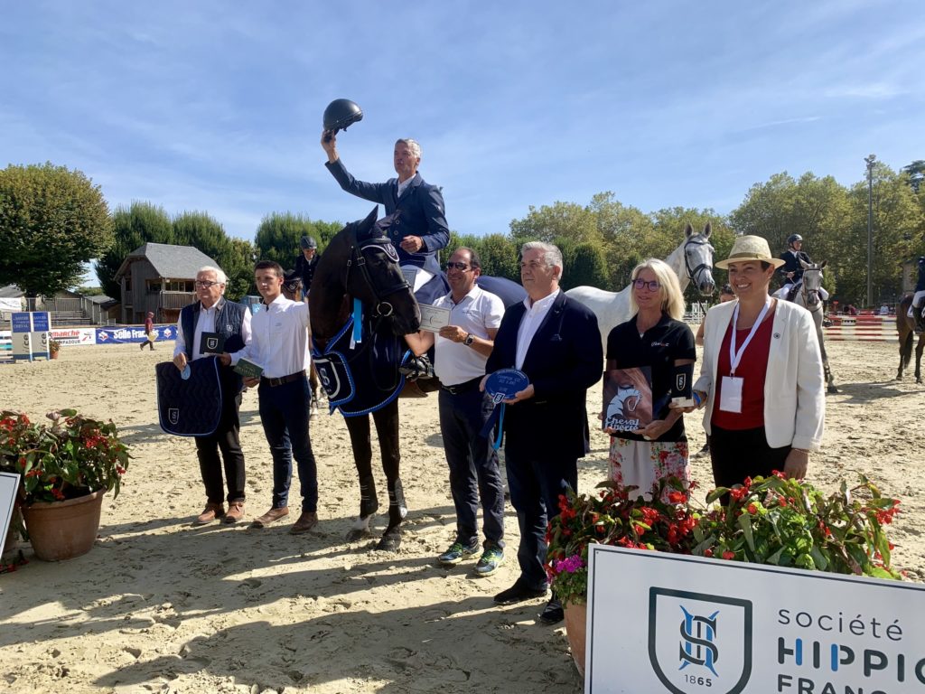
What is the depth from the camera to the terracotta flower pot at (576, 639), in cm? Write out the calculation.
Edge pixels: (579, 601), (579, 673)
Real size across the line of sight: about 30.6 cm
Size in the image = 673 - 601 = 72 px
Focal length: about 580 px
Depth = focal length * real size / size in the image = 580 * 30.6 / 72 = 246.5 cm
